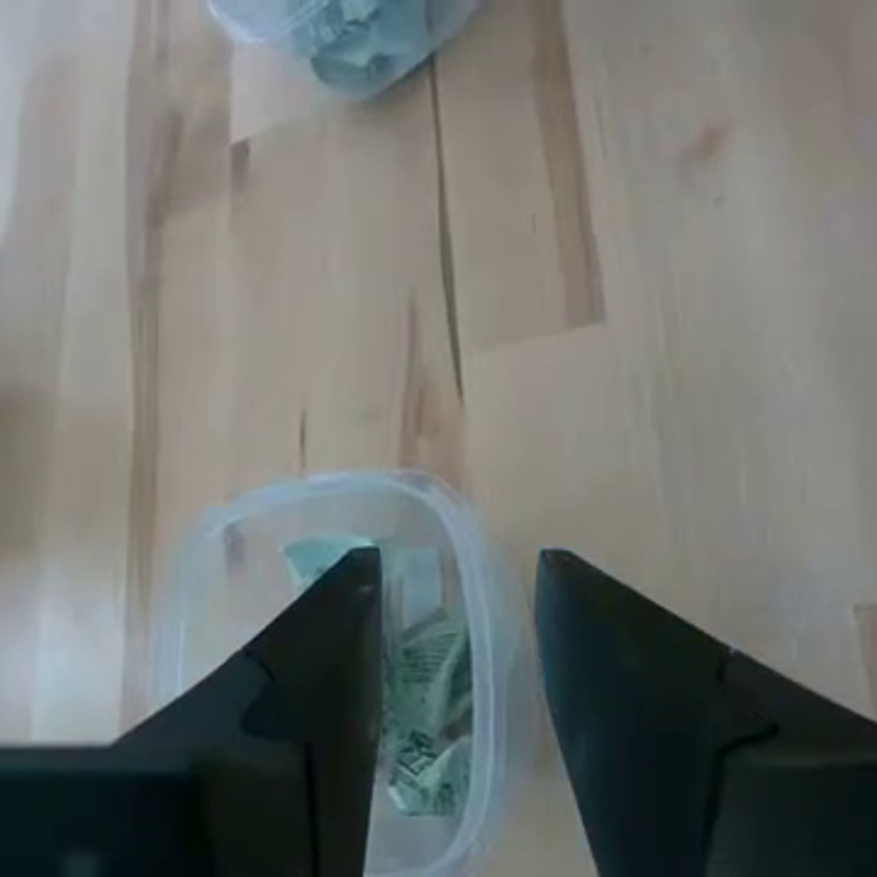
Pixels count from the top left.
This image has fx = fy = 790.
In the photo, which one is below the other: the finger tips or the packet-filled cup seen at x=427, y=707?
the packet-filled cup seen at x=427, y=707
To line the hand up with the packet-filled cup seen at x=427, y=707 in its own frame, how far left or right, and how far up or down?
left by 1 mm; down by 68 mm
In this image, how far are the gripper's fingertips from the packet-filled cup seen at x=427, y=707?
91 mm
